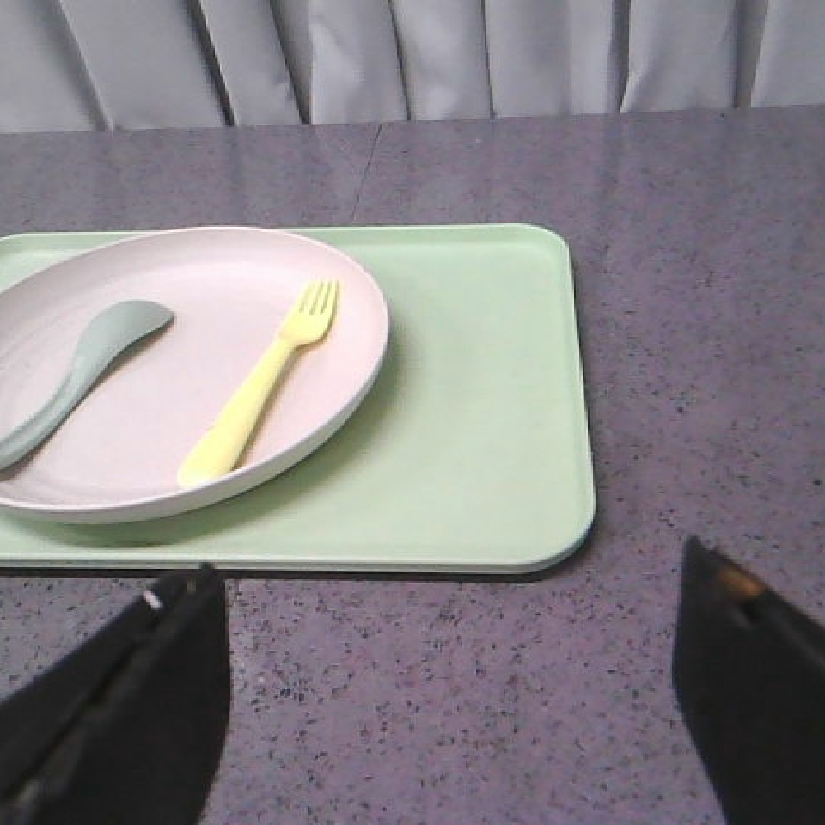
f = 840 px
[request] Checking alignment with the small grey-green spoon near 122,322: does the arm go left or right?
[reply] left
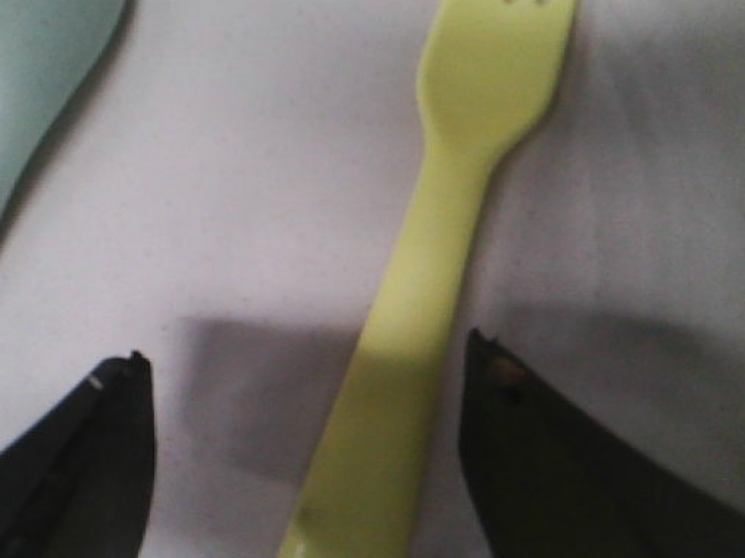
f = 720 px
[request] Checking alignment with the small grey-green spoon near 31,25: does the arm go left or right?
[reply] left
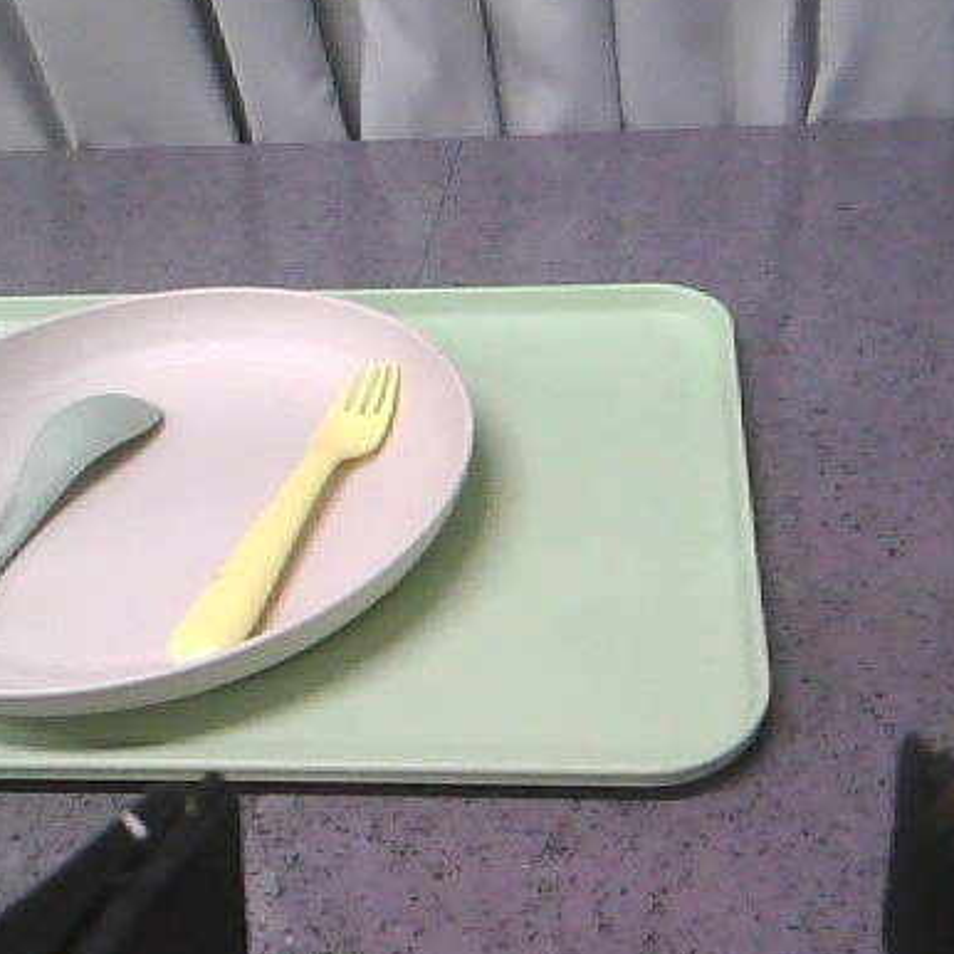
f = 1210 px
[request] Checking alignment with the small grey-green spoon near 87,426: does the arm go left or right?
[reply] left
